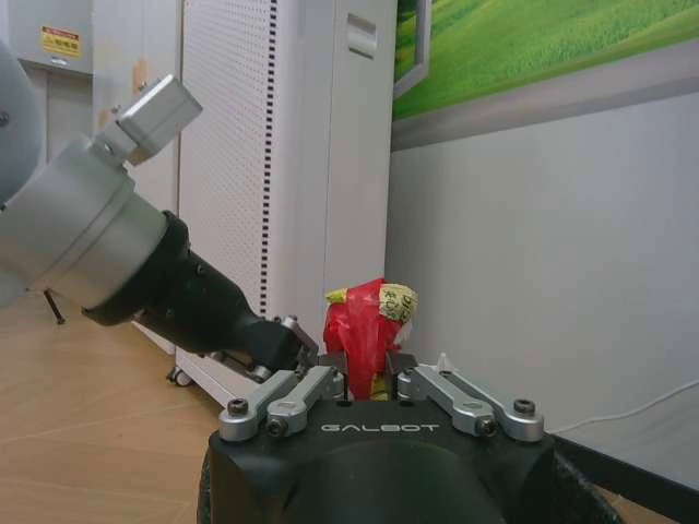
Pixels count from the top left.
The depth of the point at x=170, y=190 is 1220 mm.
When the point at x=62, y=109 and the point at x=269, y=283 are compared by distance to the camera, the closer is the point at x=269, y=283.
From the lens, the point at x=287, y=38 is about 760 mm away.
The depth of the point at x=607, y=396 is 787 mm.
From where the picture was taken, the point at x=647, y=213 is about 734 mm away.
The distance from the camera to the point at x=315, y=96 comes out to 801 mm.
The point at x=607, y=396 and the point at x=269, y=283 sit about 659 mm from each other.
The Euclidean distance from the point at x=62, y=109 to the point at x=287, y=38 measures 2791 mm.
